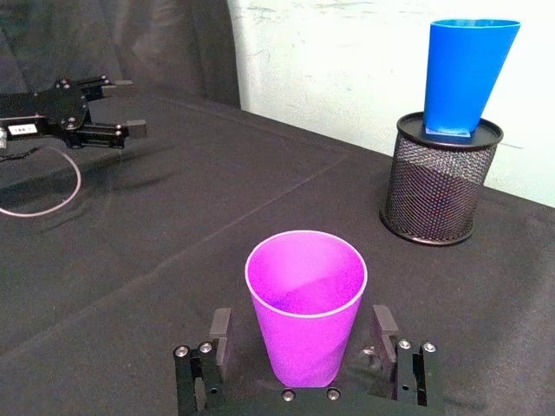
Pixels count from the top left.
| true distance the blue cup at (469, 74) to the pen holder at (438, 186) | 8.8cm |
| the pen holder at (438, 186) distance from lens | 28.2cm |
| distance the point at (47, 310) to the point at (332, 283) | 22.5cm |
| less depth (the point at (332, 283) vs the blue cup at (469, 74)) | the point at (332, 283) |
